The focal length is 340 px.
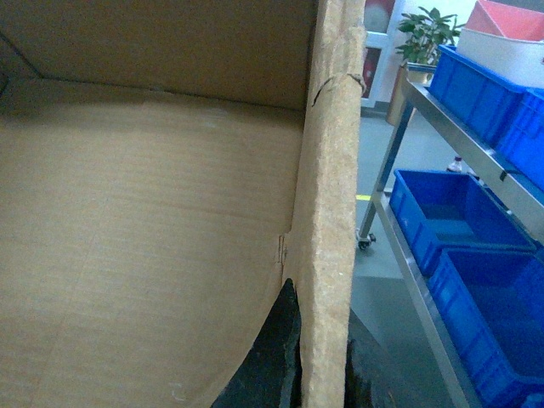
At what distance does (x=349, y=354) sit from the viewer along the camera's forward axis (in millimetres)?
66

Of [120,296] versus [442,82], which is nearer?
[120,296]

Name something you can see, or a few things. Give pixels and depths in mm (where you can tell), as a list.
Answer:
- potted plant (422, 35)
- steel-framed rack (408, 256): 1346 mm

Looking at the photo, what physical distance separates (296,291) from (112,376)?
7.62 inches

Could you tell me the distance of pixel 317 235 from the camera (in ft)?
0.228

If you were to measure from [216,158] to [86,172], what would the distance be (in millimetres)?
106

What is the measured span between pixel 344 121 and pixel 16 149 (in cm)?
31.6

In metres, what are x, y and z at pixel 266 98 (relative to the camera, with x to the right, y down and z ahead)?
(-0.007, -0.097, 0.293)

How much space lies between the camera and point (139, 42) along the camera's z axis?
0.252m

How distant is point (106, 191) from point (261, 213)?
0.410 ft

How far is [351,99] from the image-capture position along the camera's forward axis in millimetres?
86

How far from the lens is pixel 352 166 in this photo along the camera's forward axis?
0.254ft

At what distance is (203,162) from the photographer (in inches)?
11.18

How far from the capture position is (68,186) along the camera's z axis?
0.906ft

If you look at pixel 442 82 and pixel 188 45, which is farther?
pixel 442 82

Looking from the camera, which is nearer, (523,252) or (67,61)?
(67,61)

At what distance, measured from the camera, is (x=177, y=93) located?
1.012ft

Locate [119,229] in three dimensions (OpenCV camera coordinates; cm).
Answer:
(-11.8, 1.4, 26.1)
